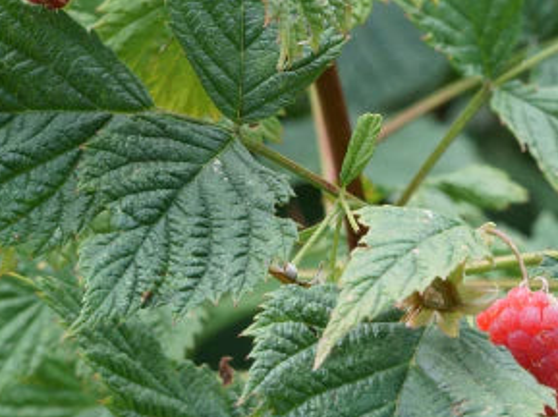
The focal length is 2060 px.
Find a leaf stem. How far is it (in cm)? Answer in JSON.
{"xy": [446, 141], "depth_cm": 38.0}
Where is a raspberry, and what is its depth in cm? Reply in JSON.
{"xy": [545, 340], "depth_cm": 31.0}
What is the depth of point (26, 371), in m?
0.422
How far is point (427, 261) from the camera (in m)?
0.293
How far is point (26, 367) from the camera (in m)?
0.423
